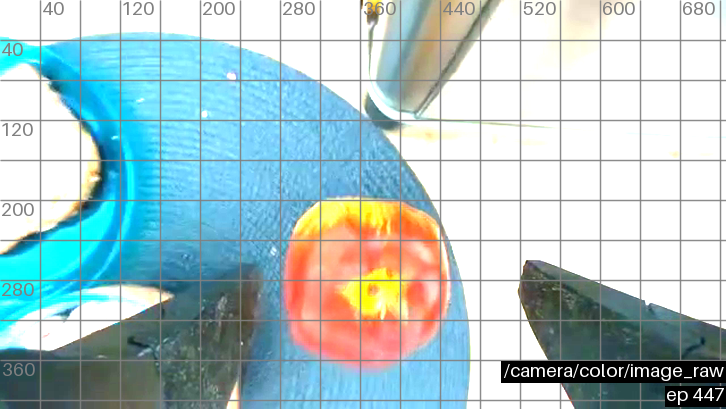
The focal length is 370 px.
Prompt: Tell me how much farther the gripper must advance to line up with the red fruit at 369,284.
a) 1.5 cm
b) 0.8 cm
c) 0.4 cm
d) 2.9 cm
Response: d)

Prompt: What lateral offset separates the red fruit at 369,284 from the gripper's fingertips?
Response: Left by 0.7 cm.

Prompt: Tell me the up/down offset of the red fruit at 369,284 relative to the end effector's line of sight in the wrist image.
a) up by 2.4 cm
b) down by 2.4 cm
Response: b)

